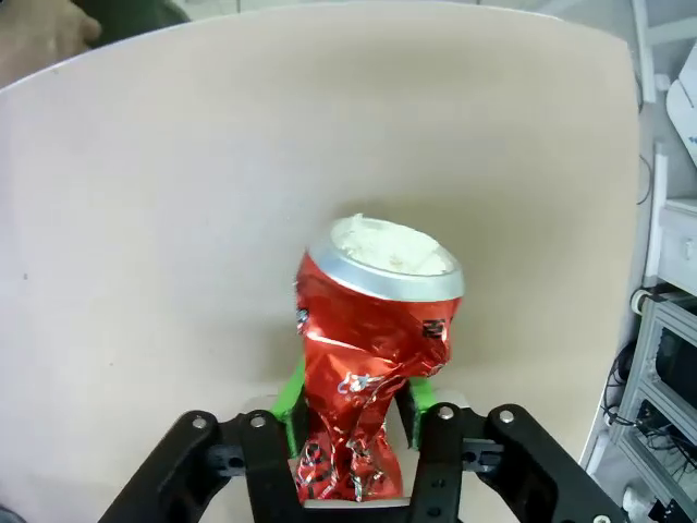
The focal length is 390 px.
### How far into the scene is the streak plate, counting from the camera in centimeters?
I can't tell, because I don't see any streak plate.

### What's the distance from my viewpoint to the crushed red can in centimeters?
The range from the camera to the crushed red can is 11.0 cm.

